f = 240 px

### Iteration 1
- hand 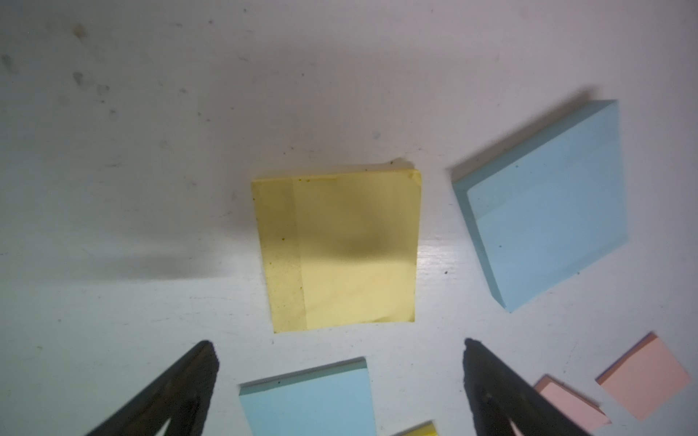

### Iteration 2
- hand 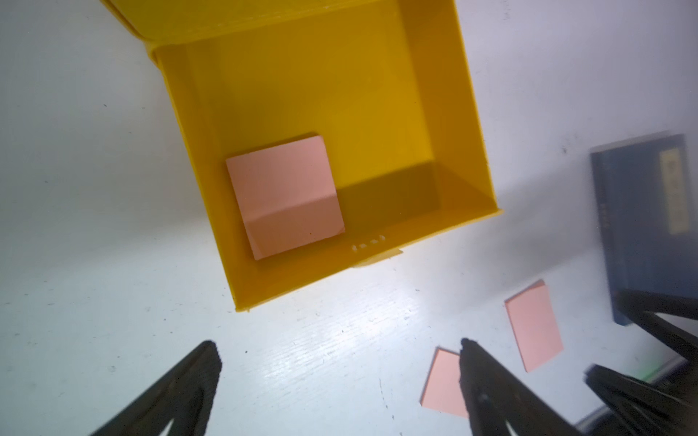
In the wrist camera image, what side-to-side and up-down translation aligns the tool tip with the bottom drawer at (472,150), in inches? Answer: right: 3.8 inches / up: 1.8 inches
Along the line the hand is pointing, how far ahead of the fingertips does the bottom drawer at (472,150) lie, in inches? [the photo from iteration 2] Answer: approx. 4.8 inches
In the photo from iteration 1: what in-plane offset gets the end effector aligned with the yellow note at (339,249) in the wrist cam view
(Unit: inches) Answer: left: 0.1 inches / up: 0.7 inches
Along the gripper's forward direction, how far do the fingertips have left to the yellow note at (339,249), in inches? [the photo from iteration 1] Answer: approx. 1.6 inches
